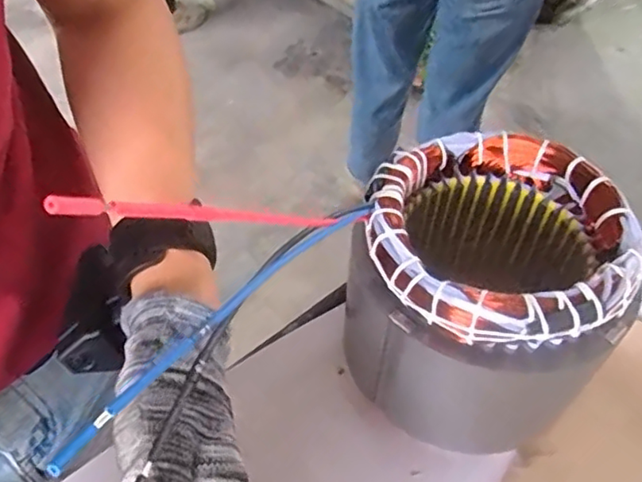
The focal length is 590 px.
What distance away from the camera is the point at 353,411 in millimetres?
419

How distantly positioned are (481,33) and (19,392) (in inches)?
36.53

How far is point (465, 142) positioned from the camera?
363 millimetres

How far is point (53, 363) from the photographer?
359mm

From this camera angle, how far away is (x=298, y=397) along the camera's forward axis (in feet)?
1.400

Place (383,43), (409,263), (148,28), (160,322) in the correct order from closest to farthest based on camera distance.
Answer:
(160,322) < (409,263) < (148,28) < (383,43)

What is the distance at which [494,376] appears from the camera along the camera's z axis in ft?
0.988

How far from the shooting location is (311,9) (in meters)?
2.074

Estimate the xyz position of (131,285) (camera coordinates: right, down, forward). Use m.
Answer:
(-0.094, 0.022, 0.292)

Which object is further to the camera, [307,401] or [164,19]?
[307,401]

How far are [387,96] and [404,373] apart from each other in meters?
1.049

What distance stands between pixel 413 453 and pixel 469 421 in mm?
64

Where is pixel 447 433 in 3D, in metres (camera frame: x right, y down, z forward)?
(0.076, 0.116, 0.362)

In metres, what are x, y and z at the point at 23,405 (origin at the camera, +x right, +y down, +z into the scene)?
(-0.179, 0.099, 0.352)

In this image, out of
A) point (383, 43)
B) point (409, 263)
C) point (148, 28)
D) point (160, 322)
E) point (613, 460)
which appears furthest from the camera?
point (383, 43)

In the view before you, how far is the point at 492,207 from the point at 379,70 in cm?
95.2

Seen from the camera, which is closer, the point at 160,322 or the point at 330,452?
the point at 160,322

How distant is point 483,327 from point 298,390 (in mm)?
187

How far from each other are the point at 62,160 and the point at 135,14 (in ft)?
0.326

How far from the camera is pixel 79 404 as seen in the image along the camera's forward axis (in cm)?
39.1

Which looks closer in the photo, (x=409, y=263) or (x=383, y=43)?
(x=409, y=263)

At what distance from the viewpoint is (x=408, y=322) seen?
30.7 centimetres

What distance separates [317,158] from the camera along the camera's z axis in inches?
69.77
